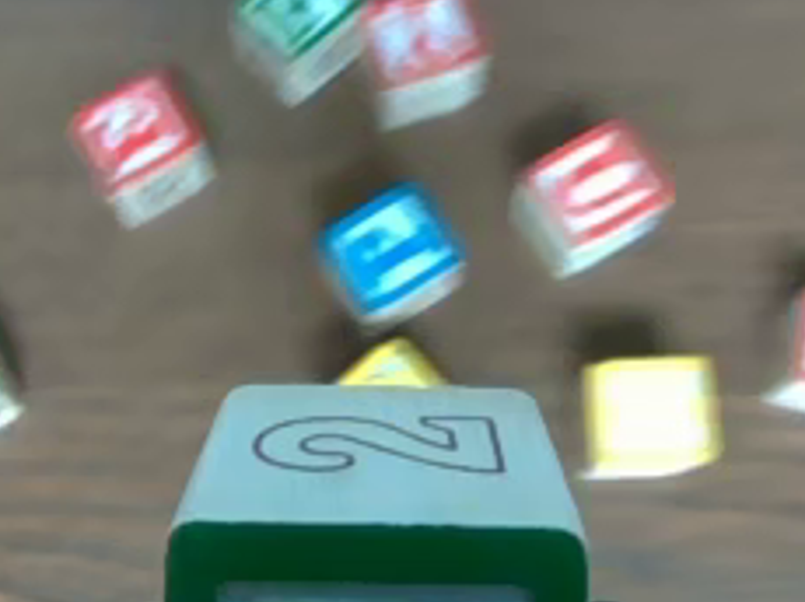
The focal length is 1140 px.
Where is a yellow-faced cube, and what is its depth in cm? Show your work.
Position in the image: (656, 407)
Endpoints: (590, 420), (716, 414)
Apparent size = sqrt((716 - 590)^2 + (420 - 414)^2) = 126 px
Physical size ≈ 3.4 cm
Distance = focal length * physical size / apparent size = 1140 * 3.4 / 126 = 30.8 cm
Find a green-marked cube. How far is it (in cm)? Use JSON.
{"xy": [376, 537], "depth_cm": 7.8}
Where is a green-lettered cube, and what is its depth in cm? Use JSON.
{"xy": [295, 22], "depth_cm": 35.6}
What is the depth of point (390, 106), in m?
0.361
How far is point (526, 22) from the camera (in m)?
0.385
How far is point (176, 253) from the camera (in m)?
0.366
